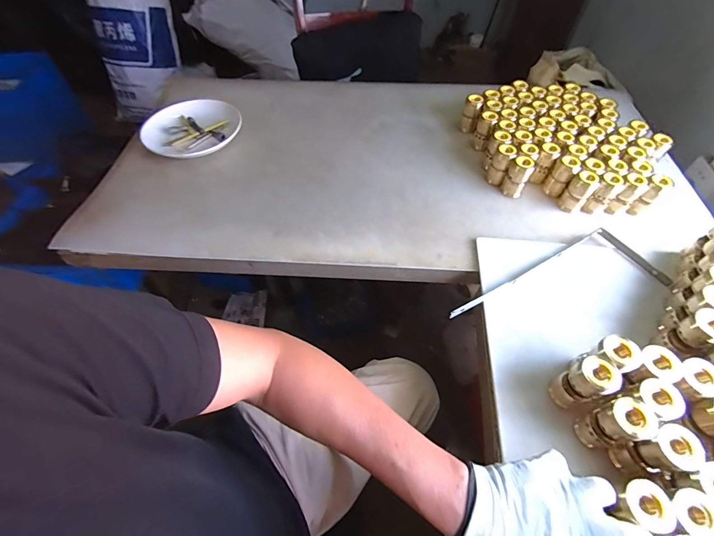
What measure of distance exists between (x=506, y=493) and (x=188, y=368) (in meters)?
0.303

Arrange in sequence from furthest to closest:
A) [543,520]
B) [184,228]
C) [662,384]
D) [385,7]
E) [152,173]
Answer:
[385,7]
[152,173]
[184,228]
[662,384]
[543,520]

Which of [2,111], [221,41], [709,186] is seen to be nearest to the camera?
[709,186]

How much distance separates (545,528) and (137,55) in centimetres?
236.9

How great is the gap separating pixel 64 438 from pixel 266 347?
7.31 inches

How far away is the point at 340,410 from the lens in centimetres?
35.1

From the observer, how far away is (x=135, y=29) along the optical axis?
171.7 centimetres

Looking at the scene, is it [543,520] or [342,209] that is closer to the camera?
[543,520]

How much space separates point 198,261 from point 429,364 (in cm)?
93.4

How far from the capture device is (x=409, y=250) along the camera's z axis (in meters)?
0.609

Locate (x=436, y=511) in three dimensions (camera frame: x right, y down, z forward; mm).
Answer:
(72, 220, 315)

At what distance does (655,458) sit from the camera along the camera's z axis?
367 millimetres

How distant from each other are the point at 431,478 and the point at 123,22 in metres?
2.299

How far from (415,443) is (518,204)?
1.707 ft

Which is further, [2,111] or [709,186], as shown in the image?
[2,111]

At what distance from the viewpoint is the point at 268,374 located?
0.351 meters

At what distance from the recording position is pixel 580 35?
1.424m

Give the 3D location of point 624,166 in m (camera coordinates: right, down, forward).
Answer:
(0.487, -0.185, 0.635)

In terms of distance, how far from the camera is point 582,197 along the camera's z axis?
63.6 cm

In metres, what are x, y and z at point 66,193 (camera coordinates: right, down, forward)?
(-0.795, -0.203, 0.952)

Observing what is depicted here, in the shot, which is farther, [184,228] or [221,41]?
[221,41]

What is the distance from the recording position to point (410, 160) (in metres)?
0.734

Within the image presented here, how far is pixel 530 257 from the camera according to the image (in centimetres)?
58.7
